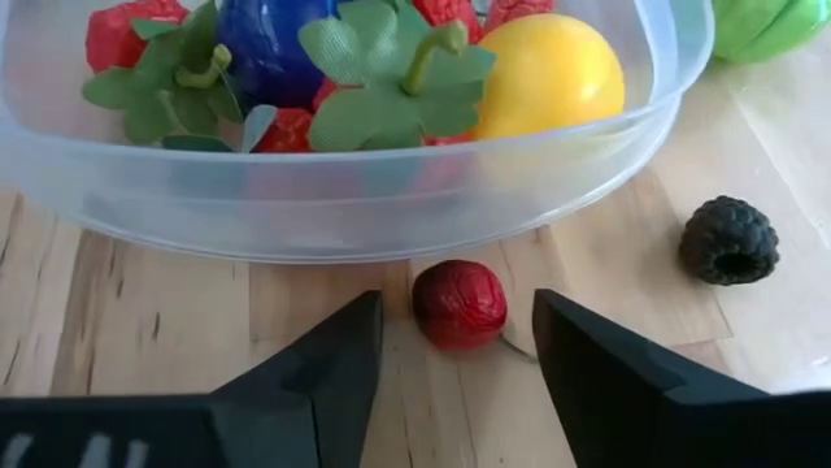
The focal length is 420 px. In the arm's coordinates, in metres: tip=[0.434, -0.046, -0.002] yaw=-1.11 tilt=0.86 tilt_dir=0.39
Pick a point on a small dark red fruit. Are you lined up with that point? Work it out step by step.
Small dark red fruit: at (460, 303)
Going straight down, the gripper lands at: (463, 308)
Error right in the picture: about -0.004 m
Error up in the picture: about -0.003 m
Picture right, in the arm's axes = (cos(yaw), sin(yaw)) = (cos(-1.11), sin(-1.11)) = (0.445, -0.896)
Picture up, in the arm's axes = (-sin(yaw), cos(yaw)) = (0.896, 0.445)
Move = error right * picture right + error up * picture up = -0.004 * (0.445, -0.896) + (-0.003) * (0.896, 0.445) = (-0.004, 0.002) m
New position = tip + move = (0.434, -0.046) + (-0.004, 0.002) = (0.430, -0.044) m
Distance to move = sqrt((-0.004)^2 + 0.002^2) = 0.004 m
Lined up (within 0.02 m)? 0.004 < 0.02, so yes
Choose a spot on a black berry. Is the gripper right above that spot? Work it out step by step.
Black berry: at (730, 239)
Going straight down, the gripper lands at: (463, 308)
Error right in the picture: about 0.072 m
Error up in the picture: about 0.018 m
Picture right, in the arm's axes = (cos(yaw), sin(yaw)) = (cos(-1.11), sin(-1.11)) = (0.445, -0.896)
Picture up, in the arm's axes = (-sin(yaw), cos(yaw)) = (0.896, 0.445)
Move = error right * picture right + error up * picture up = 0.072 * (0.445, -0.896) + 0.018 * (0.896, 0.445) = (0.048, -0.057) m
New position = tip + move = (0.434, -0.046) + (0.048, -0.057) = (0.482, -0.103) m
Distance to move = sqrt(0.048^2 + (-0.057)^2) = 0.075 m
Lined up (within 0.02 m)? 0.075 >= 0.02, so no
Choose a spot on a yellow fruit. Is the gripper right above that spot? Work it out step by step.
Yellow fruit: at (548, 74)
Going straight down, the gripper lands at: (463, 308)
Error right in the picture: about 0.013 m
Error up in the picture: about 0.039 m
Picture right, in the arm's axes = (cos(yaw), sin(yaw)) = (cos(-1.11), sin(-1.11)) = (0.445, -0.896)
Picture up, in the arm's axes = (-sin(yaw), cos(yaw)) = (0.896, 0.445)
Move = error right * picture right + error up * picture up = 0.013 * (0.445, -0.896) + 0.039 * (0.896, 0.445) = (0.041, 0.006) m
New position = tip + move = (0.434, -0.046) + (0.041, 0.006) = (0.475, -0.040) m
Distance to move = sqrt(0.041^2 + 0.006^2) = 0.041 m
Lined up (within 0.02 m)? 0.041 >= 0.02, so no
